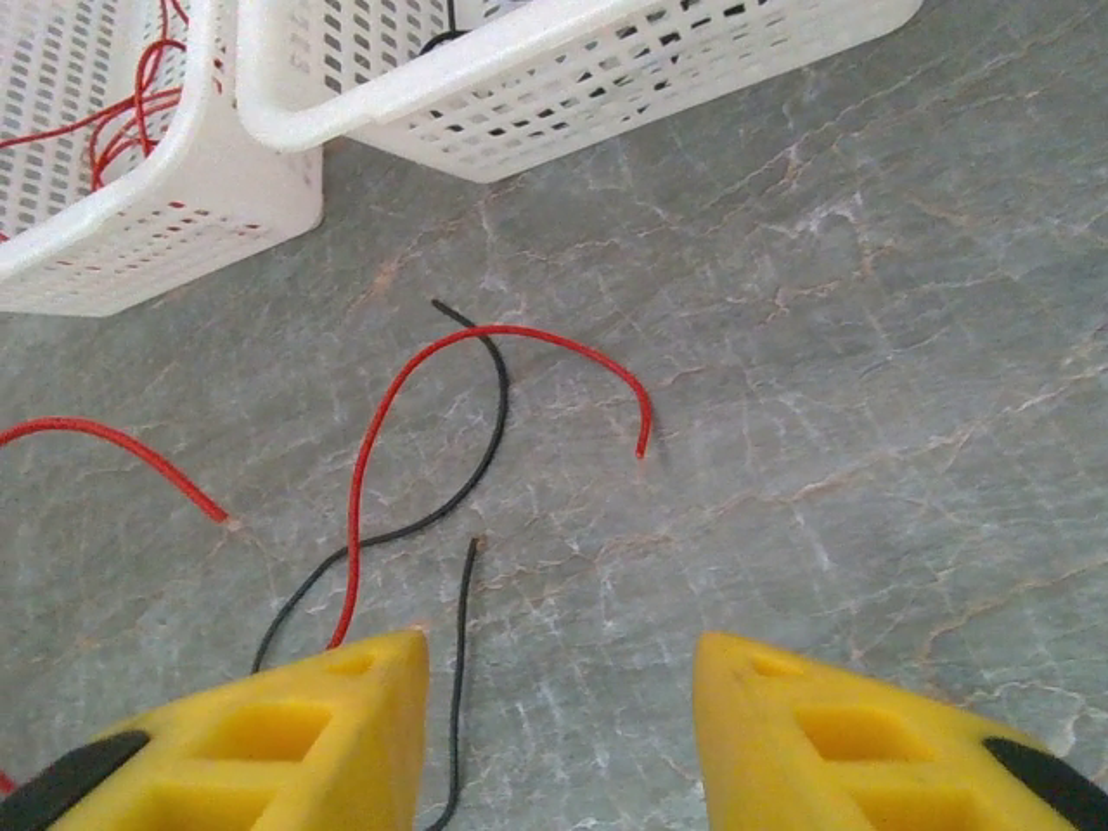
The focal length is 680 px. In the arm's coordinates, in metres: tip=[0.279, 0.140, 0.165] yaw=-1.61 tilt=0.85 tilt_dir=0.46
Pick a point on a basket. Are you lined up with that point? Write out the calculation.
Basket: at (213, 198)
Where the gripper would land if lowered vertically: (780, 623)
Offset right in the image ≈ -0.214 m
Offset up in the image ≈ 0.178 m
Image right, in the arm's axes = (cos(yaw), sin(yaw)) = (cos(-1.61), sin(-1.61)) = (-0.039, -0.999)
Image up, in the arm's axes = (-sin(yaw), cos(yaw)) = (0.999, -0.039)
Move = offset right × image right + offset up × image up = -0.214 × (-0.039, -0.999) + 0.178 × (0.999, -0.039) = (0.186, 0.207) m
Target = tip + move = (0.279, 0.140) + (0.186, 0.207) = (0.465, 0.347) m
Length of the move = √(0.186² + 0.207²) = 0.278 m
Lined up (within 0.02 m)? 0.278 ≥ 0.02, so no
